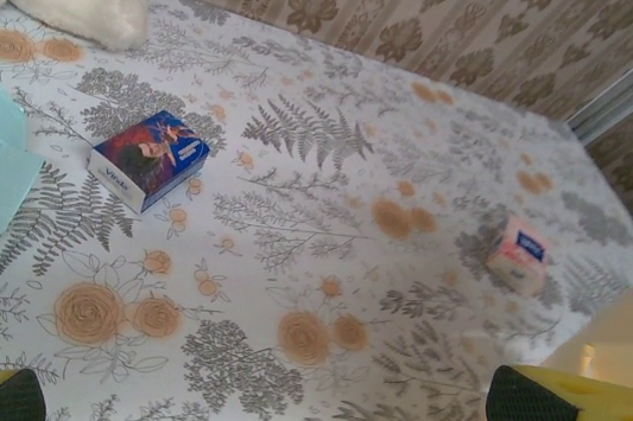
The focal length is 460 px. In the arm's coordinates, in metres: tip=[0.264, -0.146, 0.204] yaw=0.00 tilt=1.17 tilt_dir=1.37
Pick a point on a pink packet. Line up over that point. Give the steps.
Pink packet: at (520, 259)
Where the gripper would land: below the picture
Gap right in the picture ~ 0.351 m
Gap up in the picture ~ 0.217 m
Picture right, in the arm's axes = (cos(yaw), sin(yaw)) = (cos(0.00), sin(0.00)) = (1.000, 0.000)
Picture up, in the arm's axes = (-sin(yaw), cos(yaw)) = (0.000, 1.000)
Move = gap right * picture right + gap up * picture up = 0.351 * (1.000, 0.000) + 0.217 * (0.000, 1.000) = (0.351, 0.217) m
Target = tip + move = (0.264, -0.146) + (0.351, 0.217) = (0.615, 0.071) m
Length of the move = sqrt(0.351**2 + 0.217**2) = 0.413 m
Lined up before the move (within 0.02 m)? 0.413 >= 0.02, so no
